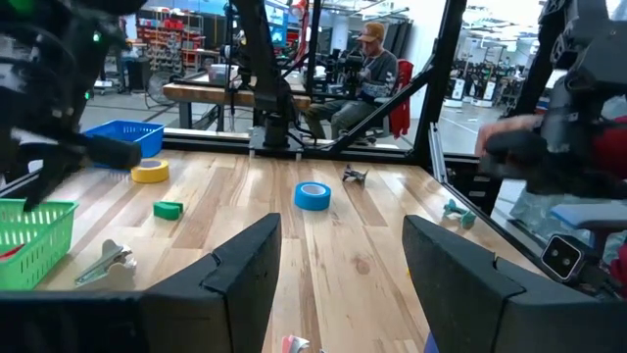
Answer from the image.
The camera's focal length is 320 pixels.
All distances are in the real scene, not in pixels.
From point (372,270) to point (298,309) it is 4.6 in.
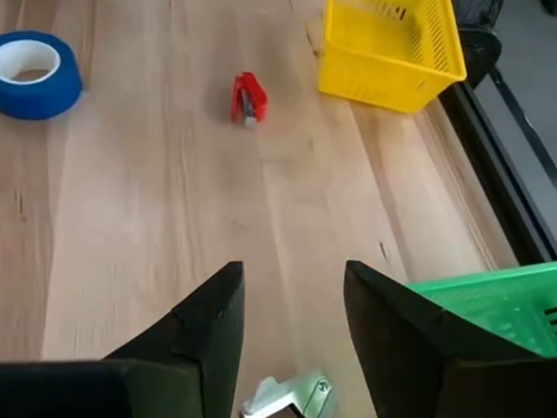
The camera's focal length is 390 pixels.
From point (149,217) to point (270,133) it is 4.5 in.
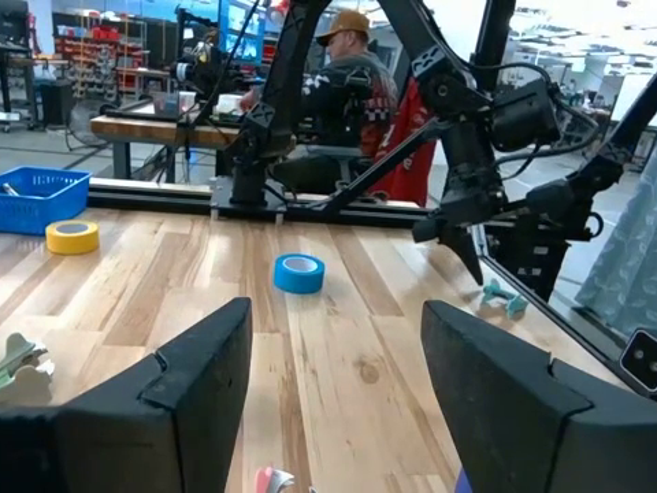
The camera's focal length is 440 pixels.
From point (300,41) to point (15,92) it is 171.9 in.
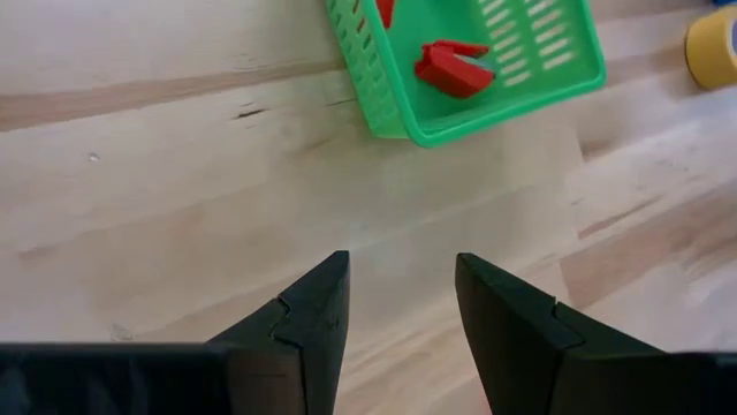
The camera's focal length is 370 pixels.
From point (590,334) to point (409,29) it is 7.1 in.
